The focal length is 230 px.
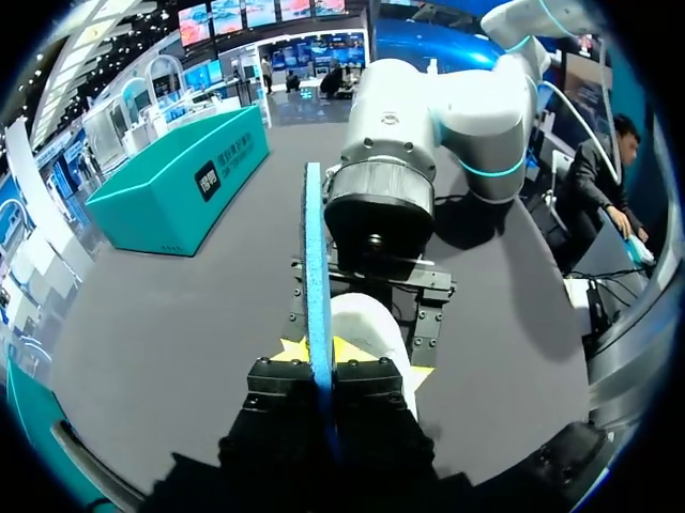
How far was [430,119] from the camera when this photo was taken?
0.18 meters

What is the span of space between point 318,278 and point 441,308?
0.12 m

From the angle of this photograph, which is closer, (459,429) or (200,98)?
(459,429)

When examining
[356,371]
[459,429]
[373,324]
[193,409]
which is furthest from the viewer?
[193,409]

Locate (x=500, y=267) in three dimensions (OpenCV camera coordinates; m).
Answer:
(0.235, 0.017, 0.260)

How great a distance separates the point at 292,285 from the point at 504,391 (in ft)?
0.91

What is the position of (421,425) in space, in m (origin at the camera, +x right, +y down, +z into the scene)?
(0.079, 0.156, 0.153)

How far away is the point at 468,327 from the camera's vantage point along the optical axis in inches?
8.39

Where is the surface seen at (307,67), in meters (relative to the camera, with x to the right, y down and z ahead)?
(-0.742, -5.089, 4.530)

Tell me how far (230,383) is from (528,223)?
53.1cm

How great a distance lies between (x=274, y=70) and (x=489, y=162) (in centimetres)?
693.1

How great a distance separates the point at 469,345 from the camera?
199 millimetres

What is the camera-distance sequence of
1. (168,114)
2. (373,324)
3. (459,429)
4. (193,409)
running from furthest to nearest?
(168,114) > (193,409) > (459,429) > (373,324)

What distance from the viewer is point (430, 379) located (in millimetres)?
182

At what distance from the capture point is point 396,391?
0.07m

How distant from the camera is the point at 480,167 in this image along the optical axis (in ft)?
0.67

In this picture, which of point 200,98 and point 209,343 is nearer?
point 209,343

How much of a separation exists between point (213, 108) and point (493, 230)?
5.29 m

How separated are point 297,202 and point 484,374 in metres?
0.37

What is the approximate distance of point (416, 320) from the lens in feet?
0.52

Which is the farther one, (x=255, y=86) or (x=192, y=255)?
(x=255, y=86)

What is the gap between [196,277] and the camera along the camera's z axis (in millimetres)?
281

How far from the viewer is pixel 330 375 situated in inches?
3.30
